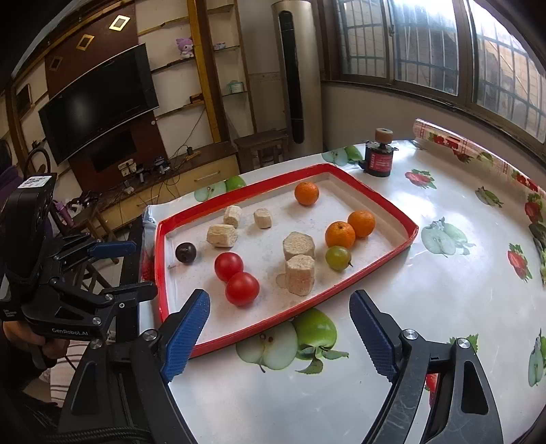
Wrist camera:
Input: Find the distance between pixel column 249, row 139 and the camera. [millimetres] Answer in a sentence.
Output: The depth of pixel column 249, row 139 is 1531 mm.
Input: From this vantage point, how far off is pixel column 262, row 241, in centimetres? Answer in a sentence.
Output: The camera is separated from pixel column 262, row 241 by 27 cm.
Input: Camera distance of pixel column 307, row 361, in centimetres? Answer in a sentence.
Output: From where the picture was taken, pixel column 307, row 361 is about 16 cm away.
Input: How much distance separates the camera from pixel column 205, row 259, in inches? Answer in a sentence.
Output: In camera coordinates, pixel column 205, row 259 has a depth of 10 in.
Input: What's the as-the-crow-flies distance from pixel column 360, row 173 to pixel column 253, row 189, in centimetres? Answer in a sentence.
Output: The segment joining pixel column 360, row 173 and pixel column 253, row 189 has a length of 21 cm.
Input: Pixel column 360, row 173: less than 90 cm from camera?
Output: Yes.
